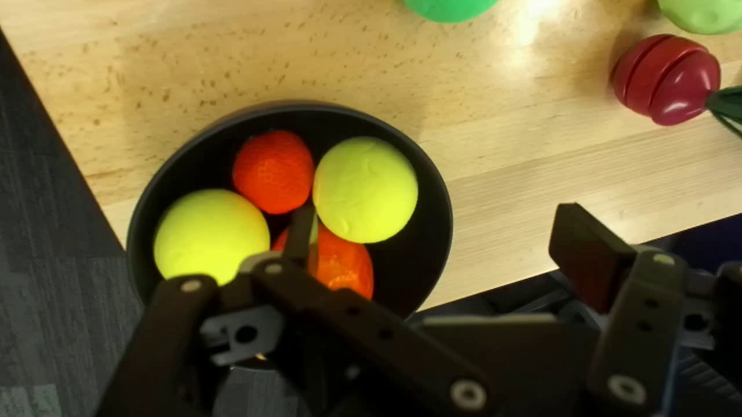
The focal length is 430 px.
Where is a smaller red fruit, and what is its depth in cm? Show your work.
Location: (273, 171)
Opposite edges: (244, 144), (308, 196)
Apparent span = sqrt((308 - 244)^2 + (196 - 144)^2) = 82 px
Actual span: about 4.4 cm
Distance from the camera = focal length * actual span / apparent span = 430 * 4.4 / 82 = 23.1 cm
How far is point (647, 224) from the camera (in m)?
0.393
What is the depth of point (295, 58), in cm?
23.7
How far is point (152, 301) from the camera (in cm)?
9.8
